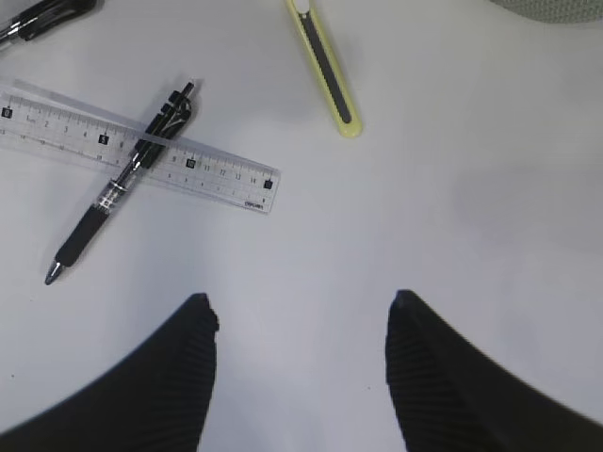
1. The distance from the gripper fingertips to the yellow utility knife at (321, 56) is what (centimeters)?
About 20.7 centimeters.
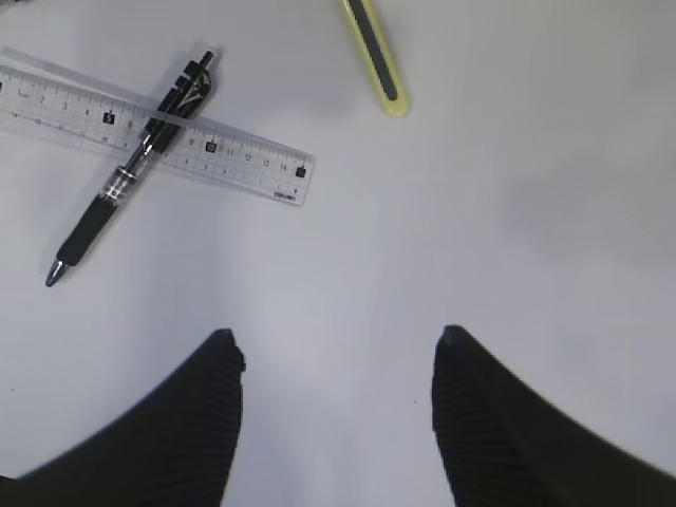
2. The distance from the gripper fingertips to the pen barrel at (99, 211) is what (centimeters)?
About 19.5 centimeters.
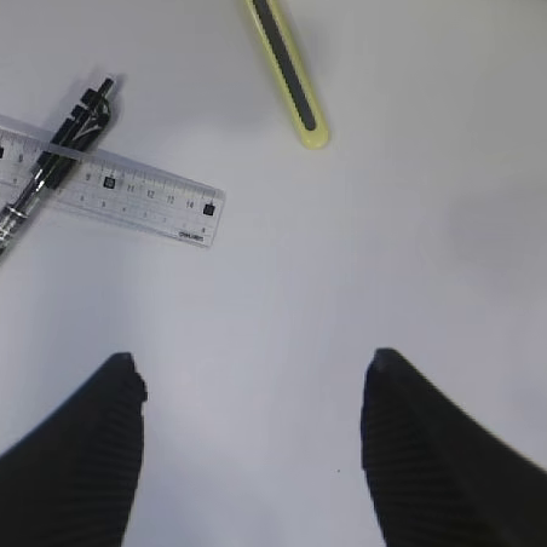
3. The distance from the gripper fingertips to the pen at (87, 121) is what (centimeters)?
About 19.2 centimeters.
